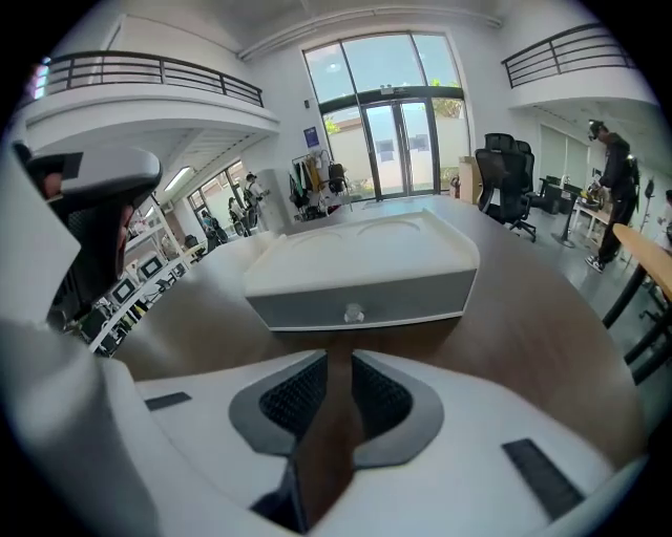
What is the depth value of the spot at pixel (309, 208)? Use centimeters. 394.9 cm
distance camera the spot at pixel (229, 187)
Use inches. 162.5 in
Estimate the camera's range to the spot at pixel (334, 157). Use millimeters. 3595 mm
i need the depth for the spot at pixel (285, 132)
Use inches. 119.2 in
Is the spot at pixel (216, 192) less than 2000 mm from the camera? No
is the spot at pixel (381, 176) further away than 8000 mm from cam No
